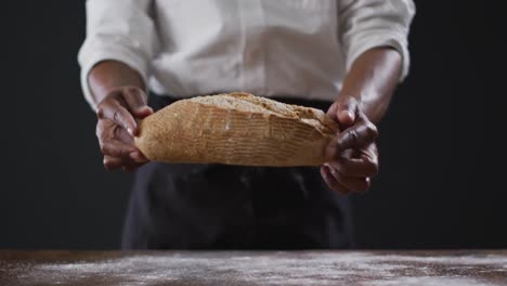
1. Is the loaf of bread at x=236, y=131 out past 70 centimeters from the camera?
yes
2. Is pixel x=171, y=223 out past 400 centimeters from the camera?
no
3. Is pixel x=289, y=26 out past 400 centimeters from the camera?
no
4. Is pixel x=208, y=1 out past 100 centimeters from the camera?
yes
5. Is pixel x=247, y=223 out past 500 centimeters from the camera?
no
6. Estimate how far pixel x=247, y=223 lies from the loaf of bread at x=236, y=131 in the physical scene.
around 13.9 inches
